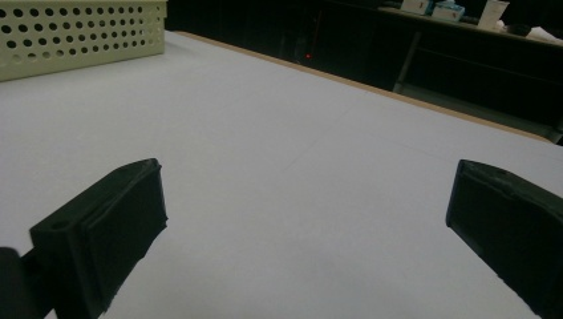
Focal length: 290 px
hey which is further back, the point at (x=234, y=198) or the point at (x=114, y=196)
The point at (x=234, y=198).

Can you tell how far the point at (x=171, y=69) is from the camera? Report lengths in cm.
I'd say 42.5 cm.

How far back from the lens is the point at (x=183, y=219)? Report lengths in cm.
Looks like 19.1 cm.

